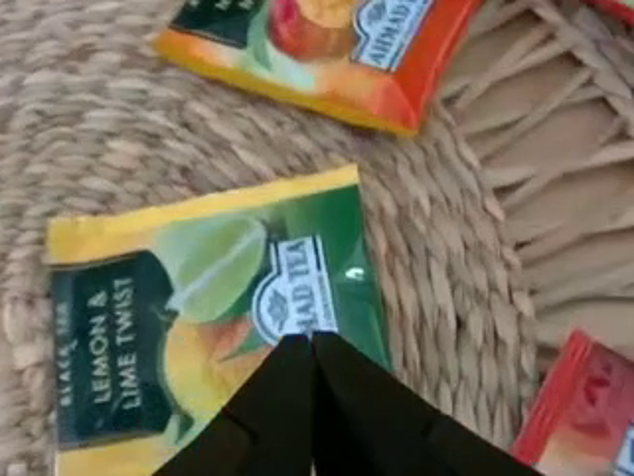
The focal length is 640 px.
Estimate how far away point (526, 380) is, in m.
0.128
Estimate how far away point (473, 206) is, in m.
0.145
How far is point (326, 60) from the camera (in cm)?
16.4
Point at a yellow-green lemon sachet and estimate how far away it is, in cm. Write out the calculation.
Position in the image: (198, 318)
Endpoints: (54, 360), (381, 301)
Size in pixels = √((381 - 54)² + (360 - 301)²) = 332 px
Real size ≈ 7.5 cm
Depth = focal length · real size / size in pixels = 640 · 7.5 / 332 = 14.5 cm
